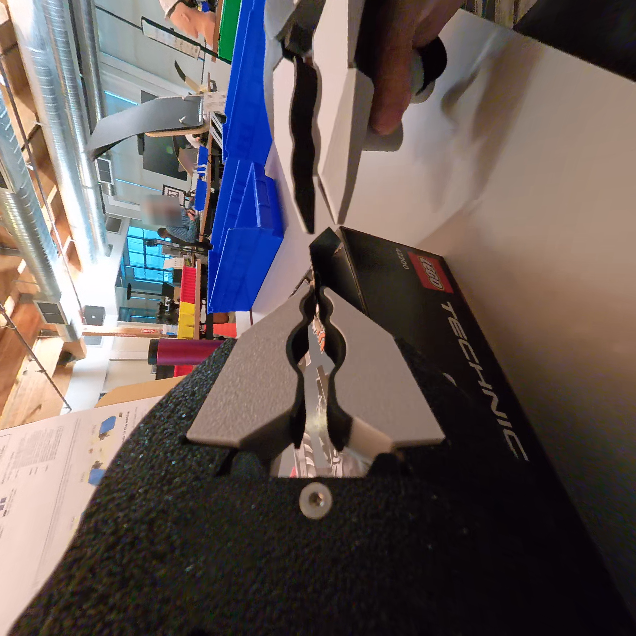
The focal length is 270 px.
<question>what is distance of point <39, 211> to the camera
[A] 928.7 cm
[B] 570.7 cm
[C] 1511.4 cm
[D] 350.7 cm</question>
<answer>[D]</answer>
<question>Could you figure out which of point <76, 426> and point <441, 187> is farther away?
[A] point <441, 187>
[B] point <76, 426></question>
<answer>[B]</answer>
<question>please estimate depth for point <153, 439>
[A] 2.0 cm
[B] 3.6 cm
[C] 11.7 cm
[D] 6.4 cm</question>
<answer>[D]</answer>
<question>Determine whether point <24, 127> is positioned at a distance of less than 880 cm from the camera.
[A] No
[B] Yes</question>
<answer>[B]</answer>
